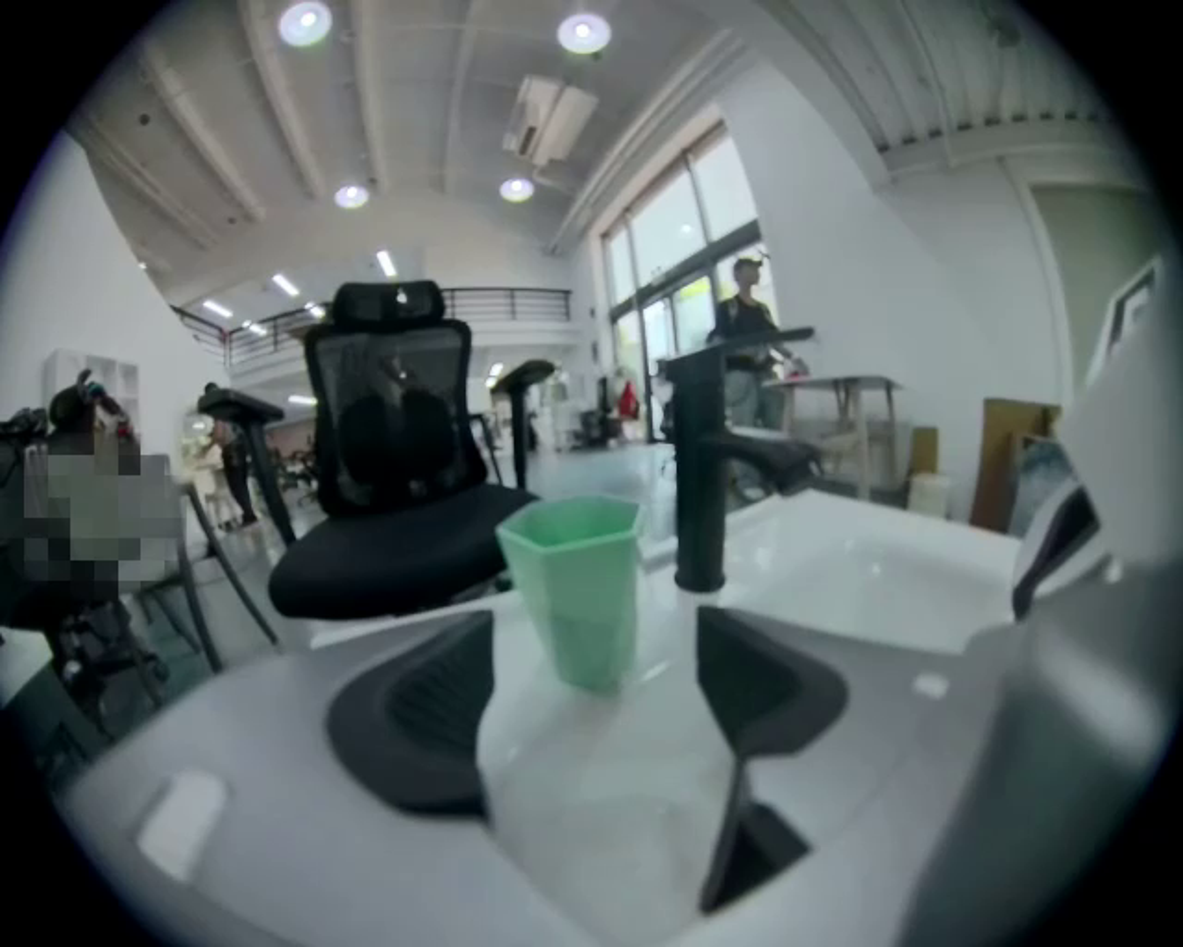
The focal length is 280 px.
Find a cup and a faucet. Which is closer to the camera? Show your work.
Cup: pixel (577, 590), depth ≈ 10.9 cm
Faucet: pixel (701, 472), depth ≈ 17.7 cm
Depths: 10.9 < 17.7
Closer to the camera: cup
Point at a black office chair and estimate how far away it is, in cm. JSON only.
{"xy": [398, 502], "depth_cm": 65.8}
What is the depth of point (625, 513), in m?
0.133
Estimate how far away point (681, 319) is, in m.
3.611
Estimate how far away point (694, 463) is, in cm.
17.8
